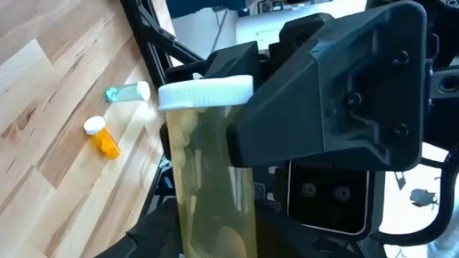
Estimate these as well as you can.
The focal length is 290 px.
What would the white cap at (205, 92) measure tip to tip? Roughly 27 mm at its longest.
